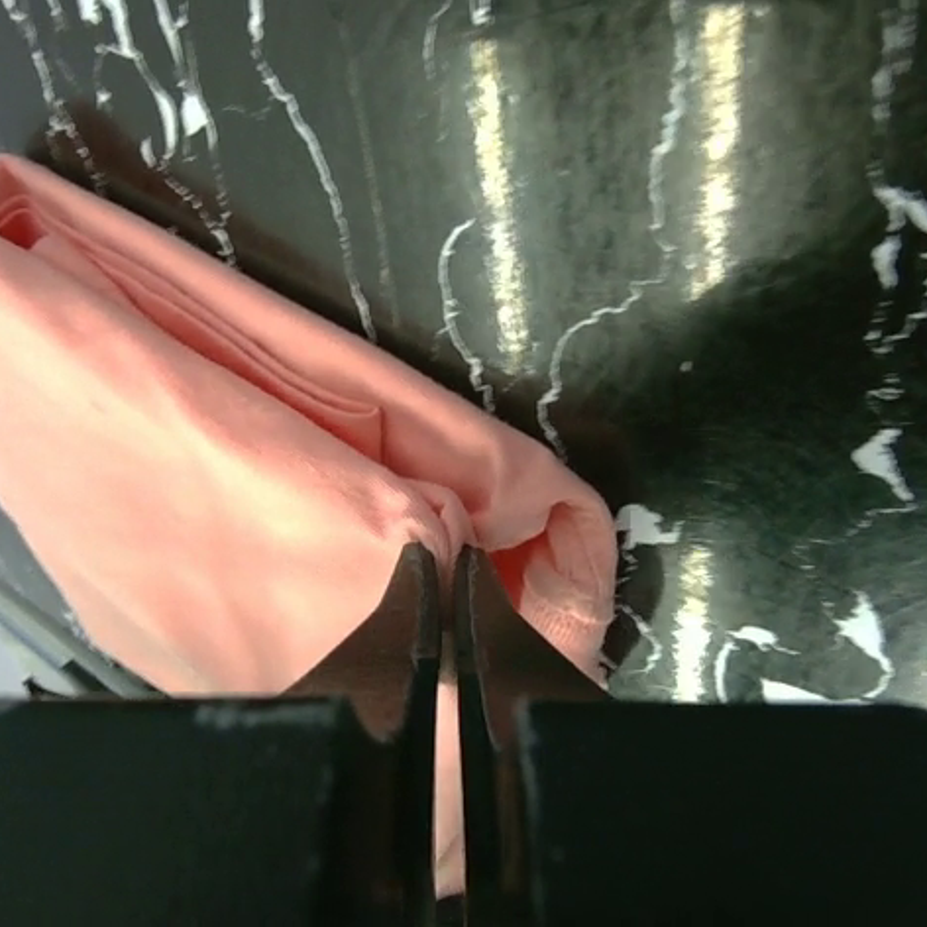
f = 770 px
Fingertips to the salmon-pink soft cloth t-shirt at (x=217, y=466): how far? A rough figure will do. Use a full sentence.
Distance from the claw tips to the salmon-pink soft cloth t-shirt is estimated at 6 cm.
